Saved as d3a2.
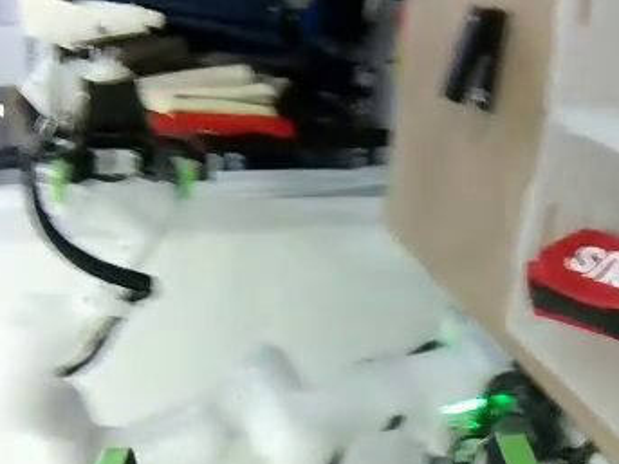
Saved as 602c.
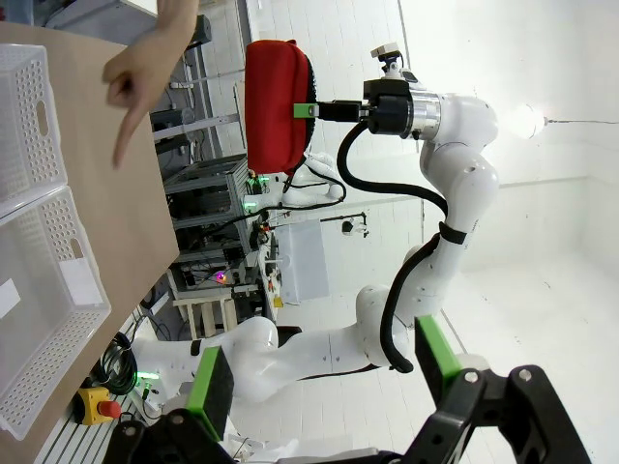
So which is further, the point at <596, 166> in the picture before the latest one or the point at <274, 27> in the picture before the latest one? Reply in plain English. Farther: the point at <274, 27> in the picture before the latest one
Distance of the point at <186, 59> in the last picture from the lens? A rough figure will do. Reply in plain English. It's 3575 millimeters away.
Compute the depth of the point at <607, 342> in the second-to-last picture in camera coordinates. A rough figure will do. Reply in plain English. 578 millimeters from the camera.
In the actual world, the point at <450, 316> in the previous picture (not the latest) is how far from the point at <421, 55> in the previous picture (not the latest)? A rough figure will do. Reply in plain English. Roughly 468 millimeters.
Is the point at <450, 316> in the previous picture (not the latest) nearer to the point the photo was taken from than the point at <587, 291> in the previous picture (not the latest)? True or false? false
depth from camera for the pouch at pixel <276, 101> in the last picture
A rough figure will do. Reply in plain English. It's 493 millimeters away.
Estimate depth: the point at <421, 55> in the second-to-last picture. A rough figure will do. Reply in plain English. It's about 883 millimeters away.
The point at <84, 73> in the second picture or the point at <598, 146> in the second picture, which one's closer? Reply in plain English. The point at <84, 73> in the second picture is in front.
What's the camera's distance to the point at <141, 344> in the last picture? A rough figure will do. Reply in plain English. Depth: 826 millimeters.
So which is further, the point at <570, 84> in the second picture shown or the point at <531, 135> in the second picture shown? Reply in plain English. The point at <570, 84> in the second picture shown.
